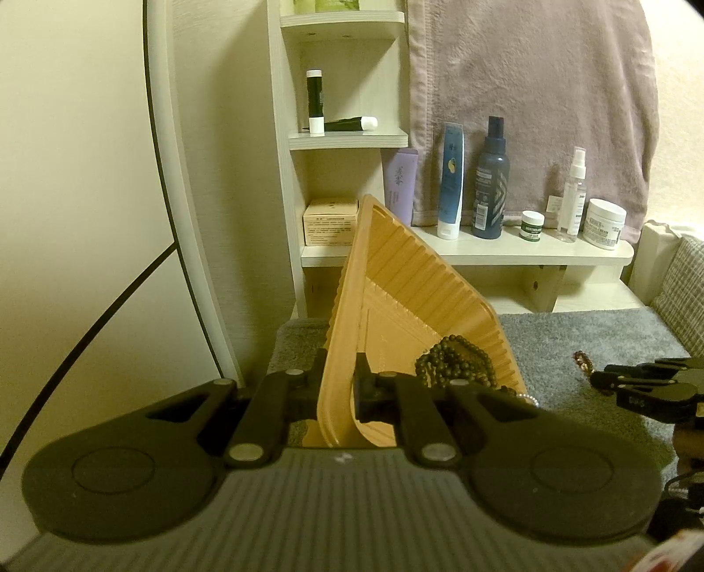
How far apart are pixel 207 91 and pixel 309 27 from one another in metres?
0.177

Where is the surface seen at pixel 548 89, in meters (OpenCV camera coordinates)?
(0.262, -0.245, 0.312)

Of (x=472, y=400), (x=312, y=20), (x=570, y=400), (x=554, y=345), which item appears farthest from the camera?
(x=554, y=345)

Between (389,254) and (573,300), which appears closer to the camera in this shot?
(389,254)

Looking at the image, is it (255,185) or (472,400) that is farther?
(255,185)

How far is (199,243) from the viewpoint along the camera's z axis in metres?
0.426

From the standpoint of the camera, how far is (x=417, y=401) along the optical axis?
80 mm

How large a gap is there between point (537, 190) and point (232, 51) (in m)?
0.445

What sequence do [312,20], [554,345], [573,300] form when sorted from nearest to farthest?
[312,20]
[554,345]
[573,300]

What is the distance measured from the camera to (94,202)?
238 mm

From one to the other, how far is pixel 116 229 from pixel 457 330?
399mm

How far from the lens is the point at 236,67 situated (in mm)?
332

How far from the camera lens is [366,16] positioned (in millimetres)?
227

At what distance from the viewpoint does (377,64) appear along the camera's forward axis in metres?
0.329

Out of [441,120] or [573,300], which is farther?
[573,300]

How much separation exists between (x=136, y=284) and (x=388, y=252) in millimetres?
282

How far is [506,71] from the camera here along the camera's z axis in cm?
30.9

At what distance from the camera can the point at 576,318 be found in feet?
1.239

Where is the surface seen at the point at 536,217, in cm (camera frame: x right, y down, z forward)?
(24.5, -7.8, 36.7)

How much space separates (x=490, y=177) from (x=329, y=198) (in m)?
0.202

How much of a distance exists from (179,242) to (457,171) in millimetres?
368

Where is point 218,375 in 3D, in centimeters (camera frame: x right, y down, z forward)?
(-22.3, 16.9, 51.8)

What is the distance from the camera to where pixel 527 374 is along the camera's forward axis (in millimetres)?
309
